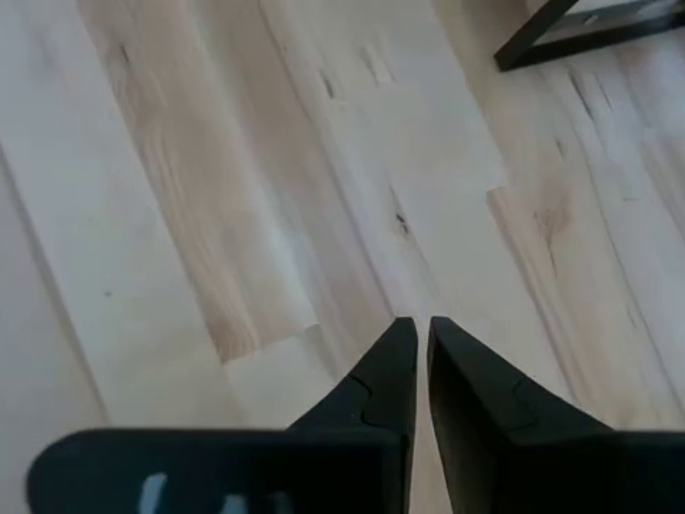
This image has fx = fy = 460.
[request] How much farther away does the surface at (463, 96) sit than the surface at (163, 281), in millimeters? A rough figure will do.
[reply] 63
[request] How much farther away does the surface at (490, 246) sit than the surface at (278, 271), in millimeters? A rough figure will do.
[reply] 35
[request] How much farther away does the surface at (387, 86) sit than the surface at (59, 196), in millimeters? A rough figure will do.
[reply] 54
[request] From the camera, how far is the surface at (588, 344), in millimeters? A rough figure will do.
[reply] 249
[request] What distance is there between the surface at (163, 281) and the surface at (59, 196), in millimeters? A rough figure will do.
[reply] 51
